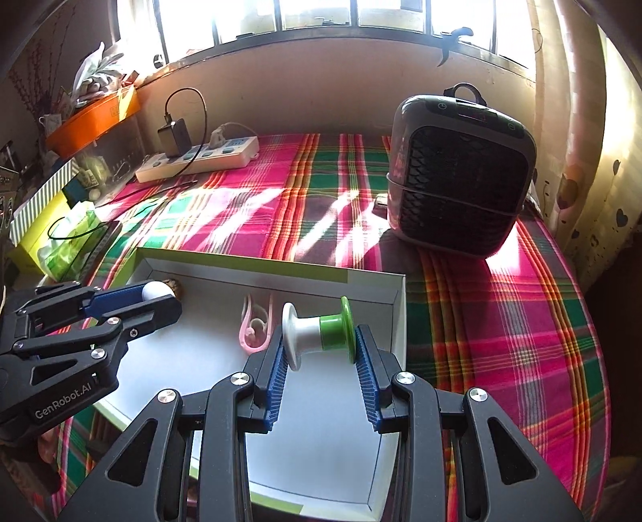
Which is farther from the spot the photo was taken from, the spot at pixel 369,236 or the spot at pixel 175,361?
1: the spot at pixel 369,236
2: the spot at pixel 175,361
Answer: 1: the spot at pixel 369,236
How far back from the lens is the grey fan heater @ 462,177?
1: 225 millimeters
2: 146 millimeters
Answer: 2: 146 millimeters
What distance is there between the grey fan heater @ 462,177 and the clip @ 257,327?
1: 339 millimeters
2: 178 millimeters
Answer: 2: 178 millimeters
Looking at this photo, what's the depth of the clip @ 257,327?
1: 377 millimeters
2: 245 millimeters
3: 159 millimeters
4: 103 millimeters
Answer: 3: 159 millimeters
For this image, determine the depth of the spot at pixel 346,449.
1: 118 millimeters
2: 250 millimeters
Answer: 1: 118 millimeters
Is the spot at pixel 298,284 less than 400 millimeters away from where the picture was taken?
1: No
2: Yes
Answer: 2: Yes
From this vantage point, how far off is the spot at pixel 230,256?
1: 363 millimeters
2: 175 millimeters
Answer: 2: 175 millimeters
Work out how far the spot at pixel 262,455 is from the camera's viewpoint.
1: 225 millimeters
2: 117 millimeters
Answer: 2: 117 millimeters
